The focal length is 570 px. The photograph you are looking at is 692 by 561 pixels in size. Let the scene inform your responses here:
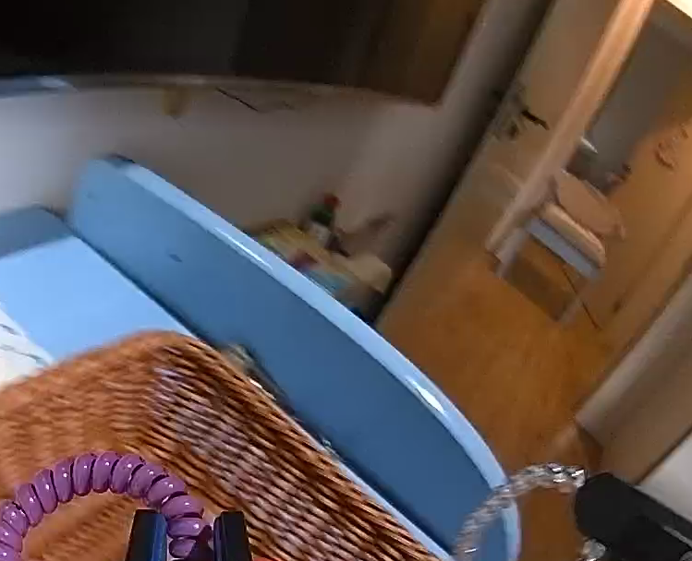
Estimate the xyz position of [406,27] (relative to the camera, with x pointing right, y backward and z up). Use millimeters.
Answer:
(82, -604, 287)

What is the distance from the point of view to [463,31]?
76.3 cm

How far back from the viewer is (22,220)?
42.2 cm

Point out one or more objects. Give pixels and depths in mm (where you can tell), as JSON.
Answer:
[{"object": "clear bracelet", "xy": [530, 541]}, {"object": "brown wicker basket", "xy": [299, 495], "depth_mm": 274}, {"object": "purple coil hair tie", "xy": [59, 513]}]

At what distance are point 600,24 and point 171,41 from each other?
1.811m

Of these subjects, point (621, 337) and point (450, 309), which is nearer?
point (450, 309)

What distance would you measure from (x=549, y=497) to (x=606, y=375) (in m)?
0.681

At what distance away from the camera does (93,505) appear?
0.799 feet

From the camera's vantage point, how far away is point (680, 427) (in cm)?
166.5

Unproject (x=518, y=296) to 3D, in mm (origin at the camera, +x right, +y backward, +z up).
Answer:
(990, -3151, -62)

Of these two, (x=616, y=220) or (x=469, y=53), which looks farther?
(x=616, y=220)

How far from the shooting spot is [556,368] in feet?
8.765

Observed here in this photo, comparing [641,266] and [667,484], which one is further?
[641,266]

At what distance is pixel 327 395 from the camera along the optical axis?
14.85 inches

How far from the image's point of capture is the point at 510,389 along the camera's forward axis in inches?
88.95

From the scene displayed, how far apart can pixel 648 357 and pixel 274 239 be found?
6.079ft

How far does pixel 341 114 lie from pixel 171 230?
0.512 metres

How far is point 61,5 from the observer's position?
0.800 ft
